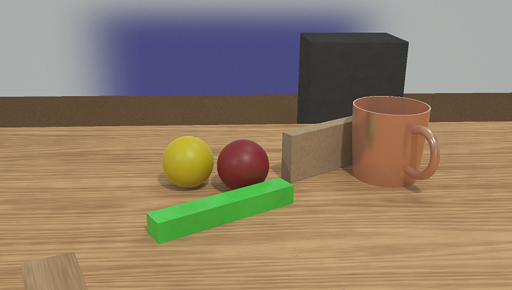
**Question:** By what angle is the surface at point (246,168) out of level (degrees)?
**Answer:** 75

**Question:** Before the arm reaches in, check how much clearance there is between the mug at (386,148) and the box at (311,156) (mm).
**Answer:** 4

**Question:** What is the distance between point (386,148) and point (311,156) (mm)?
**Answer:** 86

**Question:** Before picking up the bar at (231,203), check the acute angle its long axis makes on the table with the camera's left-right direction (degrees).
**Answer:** 35

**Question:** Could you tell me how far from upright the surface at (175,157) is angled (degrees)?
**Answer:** 28

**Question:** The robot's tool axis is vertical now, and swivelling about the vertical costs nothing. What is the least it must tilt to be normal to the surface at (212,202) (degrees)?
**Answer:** 0

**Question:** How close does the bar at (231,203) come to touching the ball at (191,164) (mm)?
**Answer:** 48

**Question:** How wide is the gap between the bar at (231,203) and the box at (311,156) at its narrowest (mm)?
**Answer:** 35

